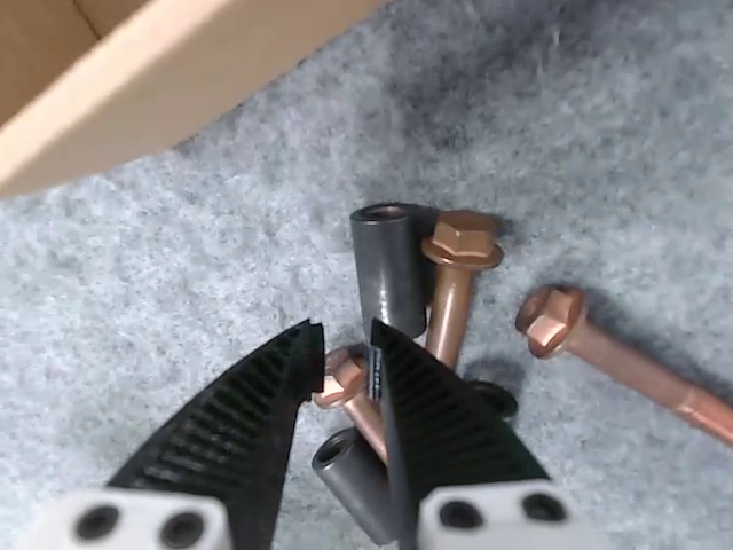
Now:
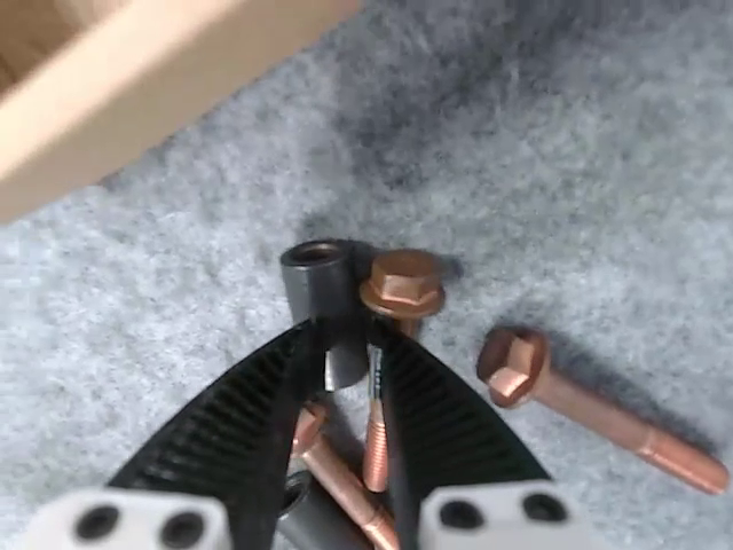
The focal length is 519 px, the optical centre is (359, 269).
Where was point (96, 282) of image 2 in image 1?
[168, 241]
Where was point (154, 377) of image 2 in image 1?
[213, 334]
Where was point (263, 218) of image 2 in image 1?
[319, 179]
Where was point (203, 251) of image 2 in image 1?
[263, 212]
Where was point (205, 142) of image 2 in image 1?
[270, 108]
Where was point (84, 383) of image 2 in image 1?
[150, 339]
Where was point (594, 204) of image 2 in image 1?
[633, 162]
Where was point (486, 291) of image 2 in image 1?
[526, 249]
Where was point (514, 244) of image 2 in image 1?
[554, 202]
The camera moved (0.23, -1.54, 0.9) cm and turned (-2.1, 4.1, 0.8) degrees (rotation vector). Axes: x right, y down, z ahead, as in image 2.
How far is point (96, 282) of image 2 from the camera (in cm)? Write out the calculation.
In image 1: (168, 241)
Lens distortion: small
Corrected for the turn = (168, 241) rotated by (2.1, -4.1, -0.8) degrees = (124, 224)
Parallax in y = 224 - 282 = -58 px
Pixels from centre = 224 - 269 = -45 px
Depth = (focal length * move down - pixels from centre * move ahead) / parallax = (519 * (-1.54) - (-45) * 0.9) / (-58) = (-799.26 - (-40.5)) / (-58) = -758.76 / (-58) = 13.1 cm
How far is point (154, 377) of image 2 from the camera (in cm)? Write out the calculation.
In image 1: (213, 334)
Lens distortion: small
Corrected for the turn = (213, 334) rotated by (2.1, -4.1, -0.8) degrees = (174, 318)
Parallax in y = 318 - 377 = -59 px
Pixels from centre = 318 - 269 = 49 px
Depth = (focal length * move down - pixels from centre * move ahead) / parallax = (519 * (-1.54) - 49 * 0.9) / (-59) = (-799.26 - 44.1) / (-59) = -843.36 / (-59) = 14.3 cm
